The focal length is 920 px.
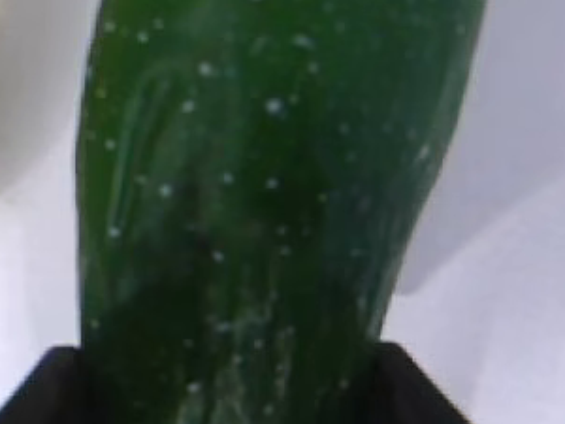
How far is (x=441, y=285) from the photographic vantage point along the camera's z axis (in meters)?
0.139

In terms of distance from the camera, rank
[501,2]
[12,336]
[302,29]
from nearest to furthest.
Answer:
[302,29]
[501,2]
[12,336]

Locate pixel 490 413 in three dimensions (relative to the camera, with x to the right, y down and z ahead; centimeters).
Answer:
(3.2, 3.1, 14.7)

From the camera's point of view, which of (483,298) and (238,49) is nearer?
(238,49)

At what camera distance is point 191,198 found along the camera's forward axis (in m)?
0.091

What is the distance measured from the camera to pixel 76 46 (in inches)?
5.31

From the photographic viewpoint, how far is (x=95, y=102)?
0.313 feet

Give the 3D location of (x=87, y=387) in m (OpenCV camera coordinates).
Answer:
(-0.023, 0.021, 0.108)

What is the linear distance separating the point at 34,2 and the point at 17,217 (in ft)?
0.118

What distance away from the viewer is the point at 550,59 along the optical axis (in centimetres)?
12.2

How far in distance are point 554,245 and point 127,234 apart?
66mm

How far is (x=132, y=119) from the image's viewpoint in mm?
90

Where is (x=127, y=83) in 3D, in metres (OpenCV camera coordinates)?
(-0.015, -0.013, 0.090)

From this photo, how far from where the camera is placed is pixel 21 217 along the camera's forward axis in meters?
0.149

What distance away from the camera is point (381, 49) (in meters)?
0.089

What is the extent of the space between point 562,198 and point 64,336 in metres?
0.084

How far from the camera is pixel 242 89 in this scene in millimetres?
87

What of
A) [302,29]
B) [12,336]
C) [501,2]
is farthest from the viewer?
[12,336]

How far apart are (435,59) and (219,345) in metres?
0.037

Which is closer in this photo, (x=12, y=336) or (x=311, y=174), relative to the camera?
(x=311, y=174)

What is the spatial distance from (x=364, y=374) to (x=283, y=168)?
30 millimetres

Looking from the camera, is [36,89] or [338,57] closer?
[338,57]
